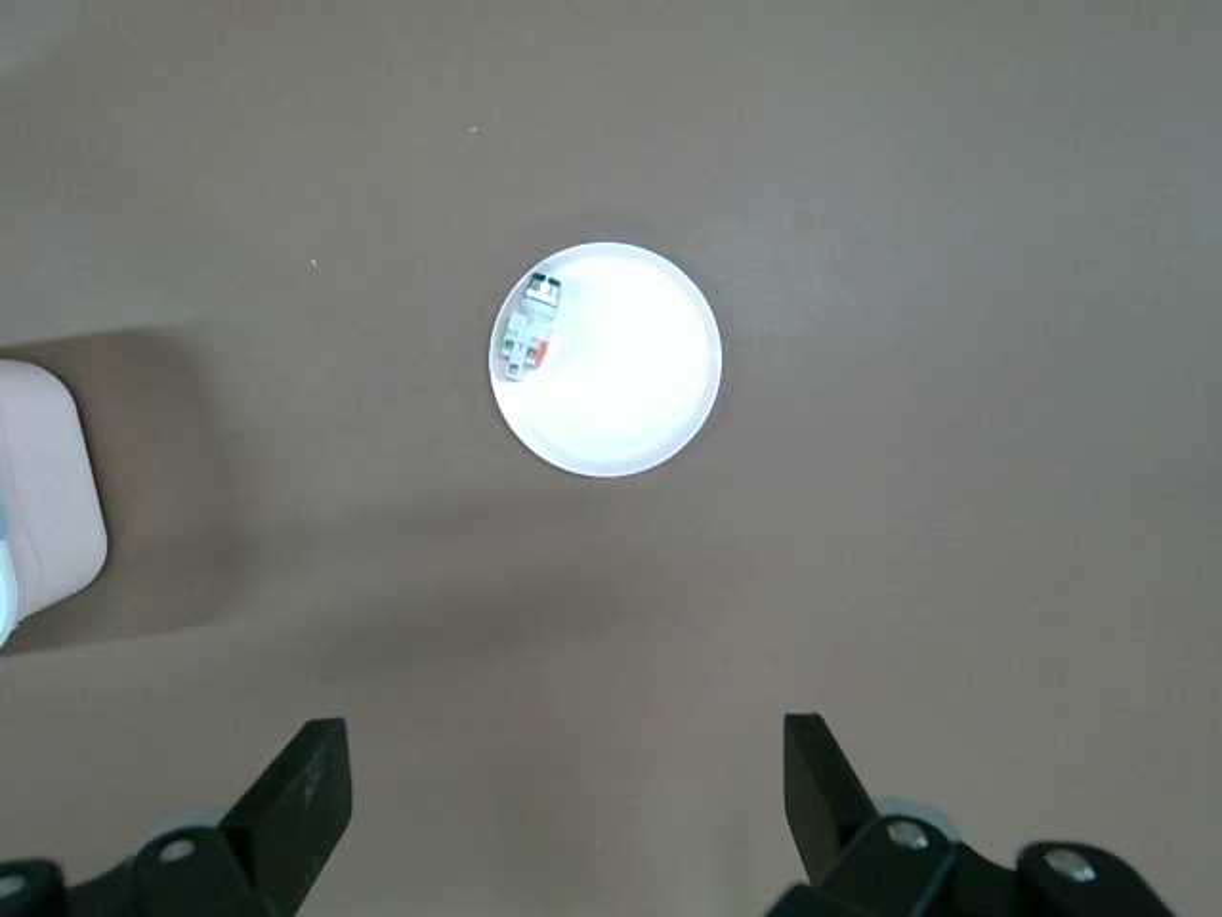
Left/right direction to push the white box at (52,530) to the plate at (621,392): right.
Vertical direction in the photo, the plate at (621,392) to the white box at (52,530): down.
